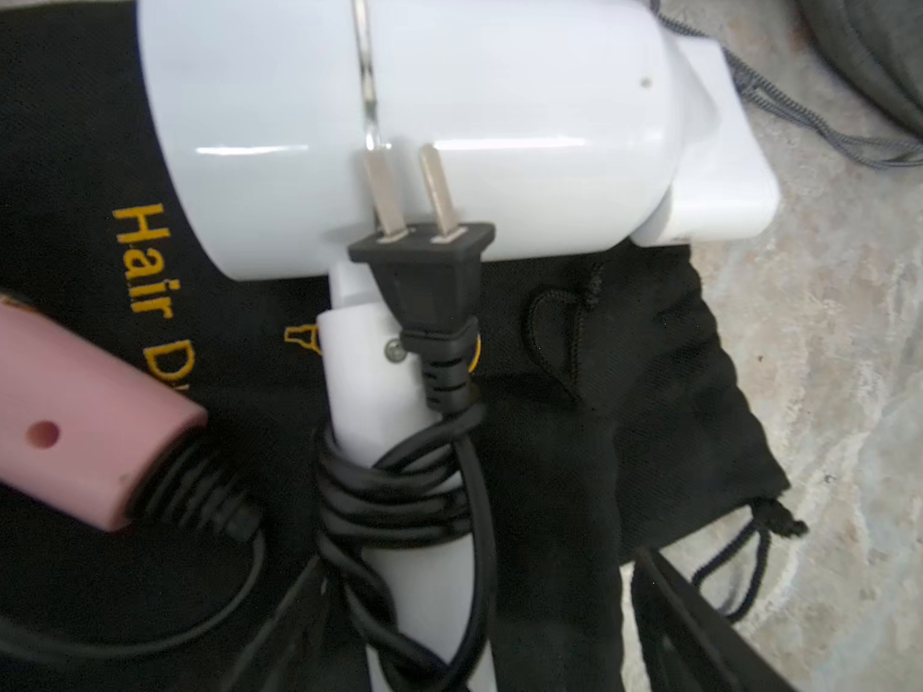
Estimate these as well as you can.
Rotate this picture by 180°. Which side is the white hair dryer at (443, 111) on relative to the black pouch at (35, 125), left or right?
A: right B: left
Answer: B: left
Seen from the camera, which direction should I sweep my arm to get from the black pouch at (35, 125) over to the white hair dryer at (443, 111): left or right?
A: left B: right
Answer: B: right
